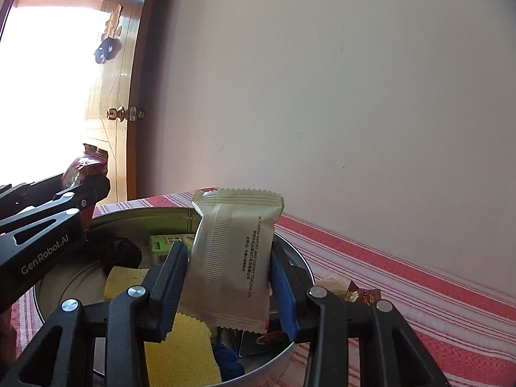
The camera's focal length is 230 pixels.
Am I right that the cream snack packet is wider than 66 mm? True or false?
False.
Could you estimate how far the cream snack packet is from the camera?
101 mm.
